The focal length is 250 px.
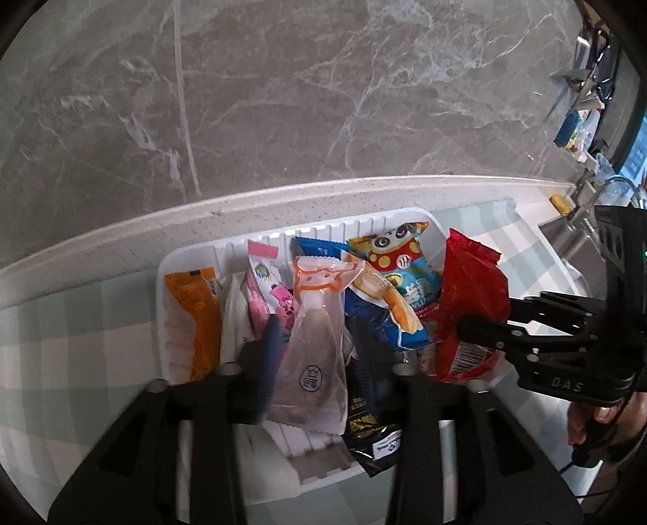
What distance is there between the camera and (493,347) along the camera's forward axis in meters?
0.128

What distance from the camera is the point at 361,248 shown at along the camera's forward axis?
8.77 inches

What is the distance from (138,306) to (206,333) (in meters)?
0.089

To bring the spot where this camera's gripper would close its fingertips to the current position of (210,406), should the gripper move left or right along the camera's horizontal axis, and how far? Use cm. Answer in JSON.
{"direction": "left", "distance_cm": 3.0}

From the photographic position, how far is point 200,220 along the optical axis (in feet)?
0.618

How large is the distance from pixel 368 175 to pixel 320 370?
18.7 cm

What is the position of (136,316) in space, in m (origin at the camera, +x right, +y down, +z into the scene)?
(-0.161, 0.052, 0.177)

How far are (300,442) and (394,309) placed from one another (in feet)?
0.383

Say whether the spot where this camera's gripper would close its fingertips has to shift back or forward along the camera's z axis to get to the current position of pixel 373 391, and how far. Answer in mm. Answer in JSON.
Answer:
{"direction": "back", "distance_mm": 59}

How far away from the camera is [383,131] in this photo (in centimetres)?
19.7

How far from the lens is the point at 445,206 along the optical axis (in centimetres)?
30.4

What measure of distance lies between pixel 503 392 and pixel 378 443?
0.562ft

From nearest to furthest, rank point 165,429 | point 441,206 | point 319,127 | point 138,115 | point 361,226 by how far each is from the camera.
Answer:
point 165,429, point 138,115, point 319,127, point 361,226, point 441,206

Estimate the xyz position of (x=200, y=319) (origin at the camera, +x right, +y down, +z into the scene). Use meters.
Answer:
(-0.082, 0.043, 0.161)

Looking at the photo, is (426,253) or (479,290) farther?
(426,253)

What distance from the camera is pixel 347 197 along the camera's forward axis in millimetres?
230

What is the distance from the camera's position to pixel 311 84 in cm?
14.4

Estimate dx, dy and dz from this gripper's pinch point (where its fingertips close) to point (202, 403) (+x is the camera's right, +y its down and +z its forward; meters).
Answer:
(-0.034, 0.008, -0.071)

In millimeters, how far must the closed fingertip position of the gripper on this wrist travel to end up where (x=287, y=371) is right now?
35

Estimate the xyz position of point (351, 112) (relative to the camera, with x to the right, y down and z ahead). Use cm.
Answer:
(2.7, -11.6, 17.3)

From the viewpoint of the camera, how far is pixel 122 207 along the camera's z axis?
0.156 m

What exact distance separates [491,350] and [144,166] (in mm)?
291

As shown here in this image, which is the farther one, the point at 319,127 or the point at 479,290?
the point at 319,127

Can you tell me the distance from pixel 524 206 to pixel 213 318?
620 millimetres

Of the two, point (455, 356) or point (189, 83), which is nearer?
point (189, 83)

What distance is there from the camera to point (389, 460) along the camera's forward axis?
10.9 cm

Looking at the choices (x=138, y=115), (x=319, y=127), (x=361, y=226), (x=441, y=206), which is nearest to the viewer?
(x=138, y=115)
